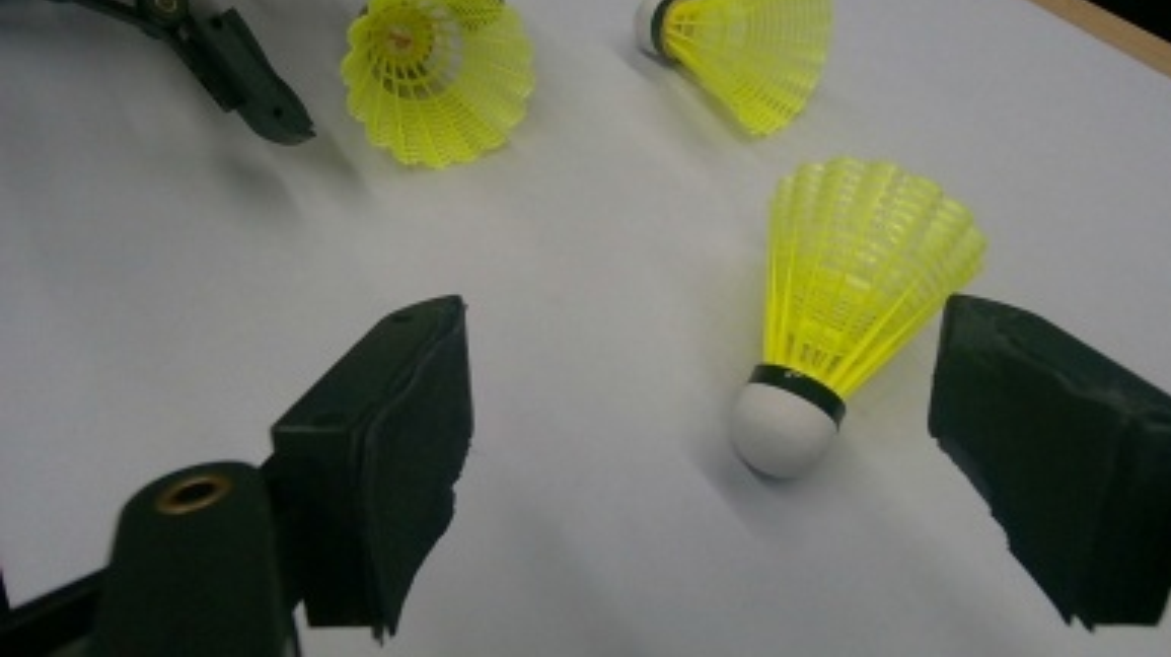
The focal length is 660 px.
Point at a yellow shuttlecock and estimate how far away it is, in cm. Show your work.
Pixel: (436, 68)
Edge pixels: (345, 79), (530, 58)
Size in pixels = √((530 − 345)² + (79 − 58)²) = 186 px
Physical size ≈ 6.1 cm
Distance from the camera = focal length × physical size ÷ size in pixels = 660 × 6.1 ÷ 186 = 21.6 cm
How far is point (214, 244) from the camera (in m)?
0.20
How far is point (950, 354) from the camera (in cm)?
8.9
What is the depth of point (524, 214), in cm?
22.9
